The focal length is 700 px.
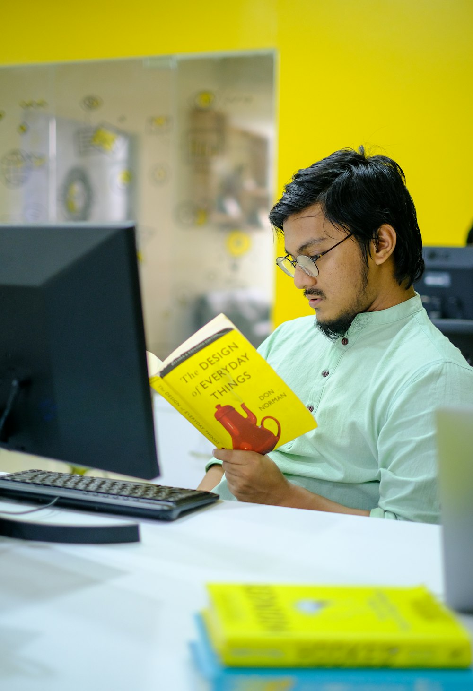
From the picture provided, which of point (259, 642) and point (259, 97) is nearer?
point (259, 642)

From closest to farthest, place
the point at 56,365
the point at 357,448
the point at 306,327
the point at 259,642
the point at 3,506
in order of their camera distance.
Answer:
the point at 259,642 → the point at 56,365 → the point at 3,506 → the point at 357,448 → the point at 306,327

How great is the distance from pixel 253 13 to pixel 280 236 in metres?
2.48

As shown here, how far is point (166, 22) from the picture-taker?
4086 millimetres

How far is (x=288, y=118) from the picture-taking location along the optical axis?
3855 mm

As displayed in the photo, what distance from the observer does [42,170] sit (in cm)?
443

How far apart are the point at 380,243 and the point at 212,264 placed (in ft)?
8.25

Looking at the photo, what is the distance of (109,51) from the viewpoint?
4219 millimetres

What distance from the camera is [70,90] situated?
4332 millimetres

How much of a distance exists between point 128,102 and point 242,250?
3.77 ft

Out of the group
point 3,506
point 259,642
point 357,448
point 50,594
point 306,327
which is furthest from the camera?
point 306,327

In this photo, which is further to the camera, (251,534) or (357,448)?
(357,448)

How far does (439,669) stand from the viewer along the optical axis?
66cm

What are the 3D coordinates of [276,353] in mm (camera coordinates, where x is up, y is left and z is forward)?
(-21, -106, 1857)

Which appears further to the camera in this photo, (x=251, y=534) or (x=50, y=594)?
(x=251, y=534)

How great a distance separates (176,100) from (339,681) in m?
3.88

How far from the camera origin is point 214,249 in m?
4.08

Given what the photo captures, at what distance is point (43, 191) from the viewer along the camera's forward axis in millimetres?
4457

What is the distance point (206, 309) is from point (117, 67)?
1561 mm

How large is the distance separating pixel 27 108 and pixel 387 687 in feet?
14.7

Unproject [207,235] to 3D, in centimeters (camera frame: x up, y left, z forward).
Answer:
(64, 17, 409)

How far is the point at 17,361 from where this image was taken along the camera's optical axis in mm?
1086

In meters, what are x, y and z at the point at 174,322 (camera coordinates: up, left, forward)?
(0.14, 0.37, 4.20)
